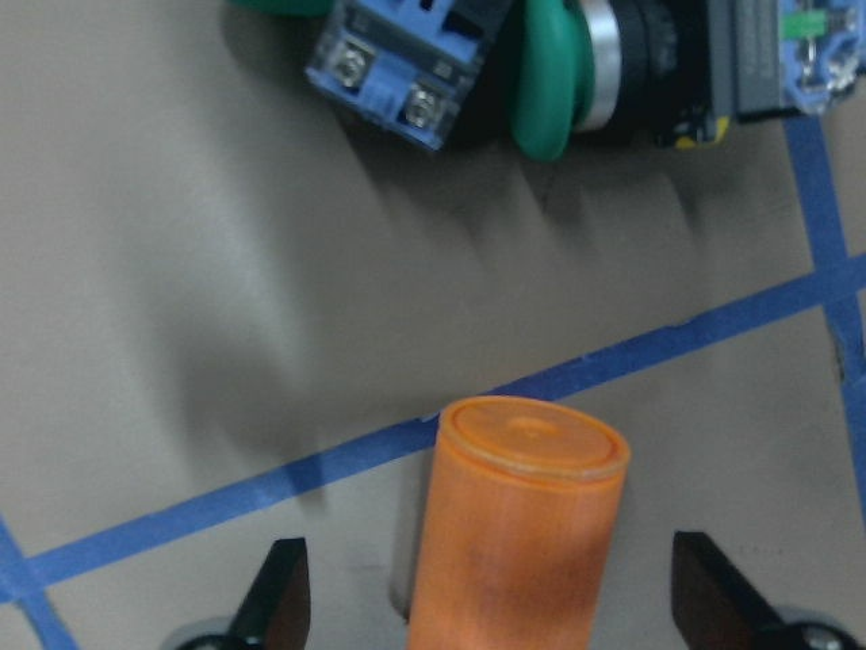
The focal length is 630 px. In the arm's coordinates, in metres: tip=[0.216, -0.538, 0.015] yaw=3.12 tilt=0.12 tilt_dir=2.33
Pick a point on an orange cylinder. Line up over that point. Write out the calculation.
Orange cylinder: at (520, 528)
Going straight down, the gripper lands at: (485, 552)
Offset right in the picture: about 0.005 m
Offset up in the picture: about 0.017 m
Picture right, in the arm's axes = (cos(yaw), sin(yaw)) = (cos(3.12), sin(3.12)) = (-1.000, 0.022)
Picture up, in the arm's axes = (-sin(yaw), cos(yaw)) = (-0.022, -1.000)
Move = offset right * picture right + offset up * picture up = 0.005 * (-1.000, 0.022) + 0.017 * (-0.022, -1.000) = (-0.005, -0.017) m
Goal = tip + move = (0.216, -0.538) + (-0.005, -0.017) = (0.211, -0.555) m
Distance to move = sqrt((-0.005)^2 + (-0.017)^2) = 0.018 m
Already lined up (within 0.02 m)? 0.018 < 0.02, so yes
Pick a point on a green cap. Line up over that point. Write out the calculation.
Green cap: at (548, 73)
Going straight down, the gripper lands at: (485, 552)
Offset right in the picture: about 0.012 m
Offset up in the picture: about 0.113 m
Picture right, in the arm's axes = (cos(yaw), sin(yaw)) = (cos(3.12), sin(3.12)) = (-1.000, 0.022)
Picture up, in the arm's axes = (-sin(yaw), cos(yaw)) = (-0.022, -1.000)
Move = offset right * picture right + offset up * picture up = 0.012 * (-1.000, 0.022) + 0.113 * (-0.022, -1.000) = (-0.014, -0.113) m
Goal = tip + move = (0.216, -0.538) + (-0.014, -0.113) = (0.202, -0.651) m
Distance to move = sqrt((-0.014)^2 + (-0.113)^2) = 0.114 m
Already lined up (within 0.02 m)? 0.114 >= 0.02, so no
